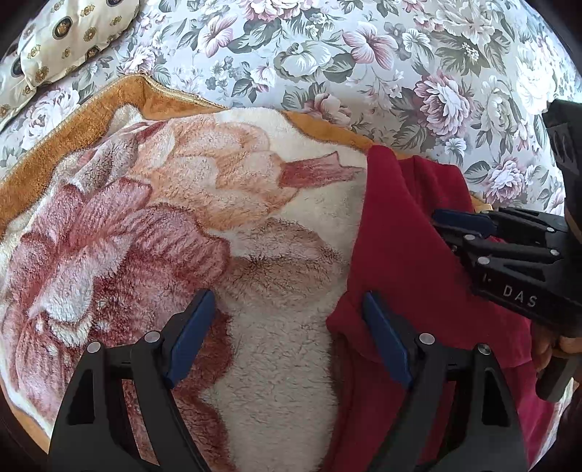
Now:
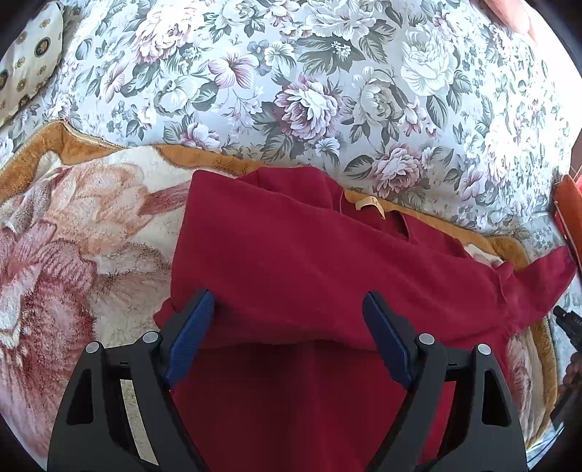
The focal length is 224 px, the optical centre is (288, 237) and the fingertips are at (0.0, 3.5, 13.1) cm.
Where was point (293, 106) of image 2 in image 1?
[432, 99]
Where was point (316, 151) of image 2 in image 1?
[445, 148]
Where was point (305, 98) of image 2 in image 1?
[442, 93]
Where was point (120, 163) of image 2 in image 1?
[238, 122]
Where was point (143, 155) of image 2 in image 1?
[267, 117]
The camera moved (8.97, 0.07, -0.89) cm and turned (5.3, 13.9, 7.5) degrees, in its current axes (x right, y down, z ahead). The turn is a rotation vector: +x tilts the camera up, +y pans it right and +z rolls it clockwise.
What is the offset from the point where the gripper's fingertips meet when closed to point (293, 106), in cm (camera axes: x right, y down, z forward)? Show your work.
Match in image 1: (432, 99)
Lens distortion: too large to triangulate
Depth ≈ 24.2 cm
Right of the camera ≈ 0.7 cm
Down from the camera ≈ -16.2 cm
Offset = (right, down, depth) − fingertips = (0.7, -16.2, 24.2) − (0.0, 3.5, 13.1) = (0.7, -19.7, 11.1) cm
Between the fingers? no
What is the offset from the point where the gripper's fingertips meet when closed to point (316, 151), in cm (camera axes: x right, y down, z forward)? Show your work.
Match in image 1: (445, 148)
Lens distortion: too large to triangulate
Depth ≈ 27.6 cm
Right of the camera ≈ 3.7 cm
Down from the camera ≈ -11.3 cm
Offset = (right, down, depth) − fingertips = (3.7, -11.3, 27.6) − (0.0, 3.5, 13.1) = (3.7, -14.8, 14.5) cm
Between the fingers? no
